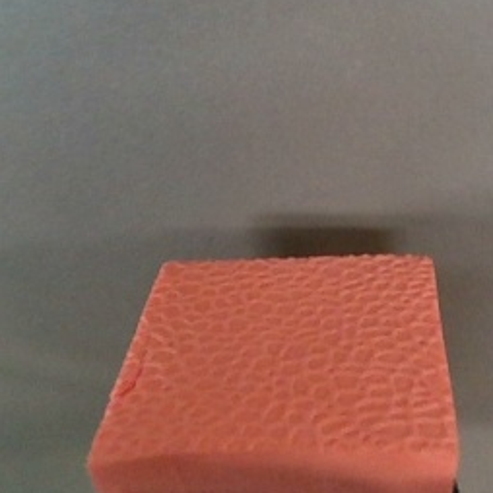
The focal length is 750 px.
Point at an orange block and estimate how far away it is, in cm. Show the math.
Pixel: (276, 449)
Endpoints: (90, 463), (457, 463)
Size in the image = 457 - 90 = 367 px
Real size ~ 6.1 cm
Distance from the camera = focal length * real size / size in the image = 750 * 6.1 / 367 = 12.5 cm
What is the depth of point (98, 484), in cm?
12.5
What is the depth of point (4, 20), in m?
0.173
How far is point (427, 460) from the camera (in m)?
0.124
